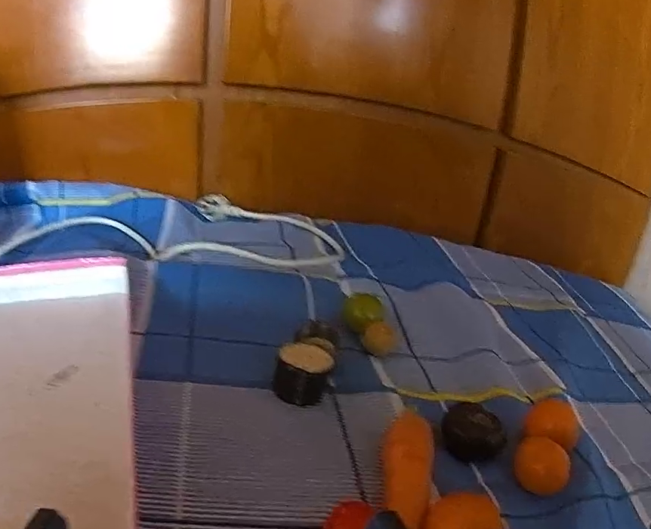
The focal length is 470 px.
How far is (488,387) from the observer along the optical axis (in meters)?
0.330

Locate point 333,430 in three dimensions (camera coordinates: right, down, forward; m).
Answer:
(0.006, 0.093, 0.252)

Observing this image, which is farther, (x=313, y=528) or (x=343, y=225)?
(x=343, y=225)

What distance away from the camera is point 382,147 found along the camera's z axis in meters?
0.570

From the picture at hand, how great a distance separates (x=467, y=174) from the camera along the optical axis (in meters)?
0.610

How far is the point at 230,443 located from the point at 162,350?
3.64 inches

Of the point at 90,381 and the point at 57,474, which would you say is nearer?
the point at 57,474

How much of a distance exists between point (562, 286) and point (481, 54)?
0.315 m

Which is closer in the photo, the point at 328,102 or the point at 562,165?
the point at 328,102

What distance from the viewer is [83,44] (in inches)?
17.05

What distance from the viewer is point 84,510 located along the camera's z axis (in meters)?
0.159

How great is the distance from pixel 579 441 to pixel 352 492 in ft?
0.628

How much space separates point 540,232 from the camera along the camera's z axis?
671 mm

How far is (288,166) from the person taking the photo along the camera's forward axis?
0.553m

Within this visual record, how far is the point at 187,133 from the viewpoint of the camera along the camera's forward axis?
50.8 centimetres

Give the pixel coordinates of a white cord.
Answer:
(252, 256)

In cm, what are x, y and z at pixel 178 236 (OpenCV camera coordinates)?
(-14.3, -3.0, 44.6)

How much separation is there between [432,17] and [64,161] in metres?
0.474
